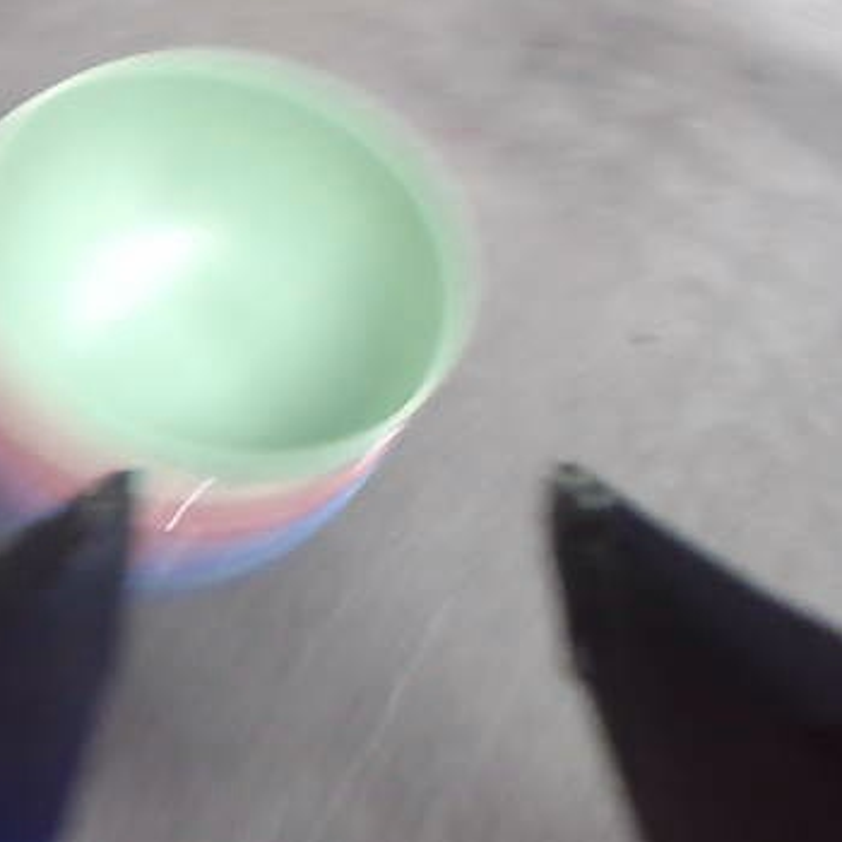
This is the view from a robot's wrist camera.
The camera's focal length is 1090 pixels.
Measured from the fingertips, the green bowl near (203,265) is 20.6 centimetres away.
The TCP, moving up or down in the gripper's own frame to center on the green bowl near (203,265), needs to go 3.9 centimetres down.
